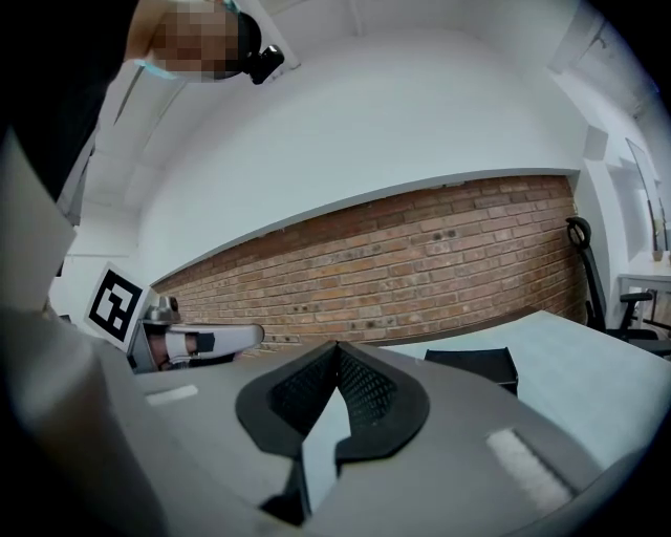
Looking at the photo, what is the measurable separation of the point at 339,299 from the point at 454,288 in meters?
0.547

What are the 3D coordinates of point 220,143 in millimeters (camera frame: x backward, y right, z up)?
(-877, -923, 948)

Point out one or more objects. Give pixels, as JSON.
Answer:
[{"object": "black box", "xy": [472, 368]}]

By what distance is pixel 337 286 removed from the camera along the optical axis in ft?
2.547

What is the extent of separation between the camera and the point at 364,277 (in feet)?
2.416

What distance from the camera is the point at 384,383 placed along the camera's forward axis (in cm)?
6.0

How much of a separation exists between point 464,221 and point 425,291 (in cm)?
37.2

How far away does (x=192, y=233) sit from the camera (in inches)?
38.32

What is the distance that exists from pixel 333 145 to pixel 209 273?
1321mm

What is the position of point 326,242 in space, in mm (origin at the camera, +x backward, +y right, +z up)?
(-791, -61, 108)

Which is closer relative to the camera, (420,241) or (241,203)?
(420,241)

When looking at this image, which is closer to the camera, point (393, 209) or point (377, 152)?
point (377, 152)

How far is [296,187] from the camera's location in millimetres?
691

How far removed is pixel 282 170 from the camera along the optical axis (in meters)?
0.713

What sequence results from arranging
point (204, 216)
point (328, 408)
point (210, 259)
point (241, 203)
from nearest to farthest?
point (328, 408), point (241, 203), point (204, 216), point (210, 259)

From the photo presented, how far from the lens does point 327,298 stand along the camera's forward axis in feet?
2.595

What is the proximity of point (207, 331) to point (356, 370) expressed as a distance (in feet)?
0.462

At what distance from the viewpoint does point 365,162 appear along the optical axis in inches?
23.57
